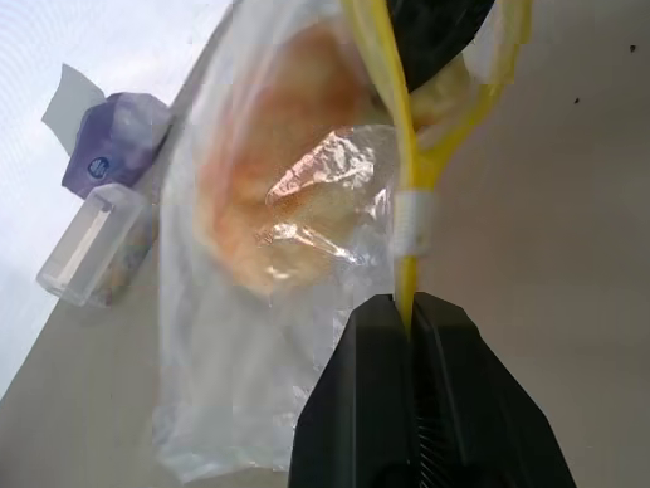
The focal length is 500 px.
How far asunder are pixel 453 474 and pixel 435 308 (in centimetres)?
2.9

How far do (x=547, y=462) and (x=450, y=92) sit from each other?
75 mm

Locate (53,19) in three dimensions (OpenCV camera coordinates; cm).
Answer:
(-40.9, -33.9, 78.5)

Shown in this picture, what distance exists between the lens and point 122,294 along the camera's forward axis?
1.396ft

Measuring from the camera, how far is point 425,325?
0.078 metres

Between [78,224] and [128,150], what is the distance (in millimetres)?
132

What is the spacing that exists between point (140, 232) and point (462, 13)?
0.388 metres

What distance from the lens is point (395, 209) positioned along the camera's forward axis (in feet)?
0.301

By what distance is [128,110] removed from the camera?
1.968 feet

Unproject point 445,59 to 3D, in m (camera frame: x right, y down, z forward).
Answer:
(0.024, -0.037, 0.100)

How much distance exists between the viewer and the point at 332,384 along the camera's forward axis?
0.069m

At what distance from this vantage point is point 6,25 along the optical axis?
0.751m

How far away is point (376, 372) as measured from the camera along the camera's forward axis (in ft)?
0.223

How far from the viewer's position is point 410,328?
3.30 inches

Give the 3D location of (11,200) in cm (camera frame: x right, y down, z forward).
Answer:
(-46.7, -6.4, 76.8)

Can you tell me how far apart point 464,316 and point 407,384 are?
0.019 m

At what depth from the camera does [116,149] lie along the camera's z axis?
0.594 m
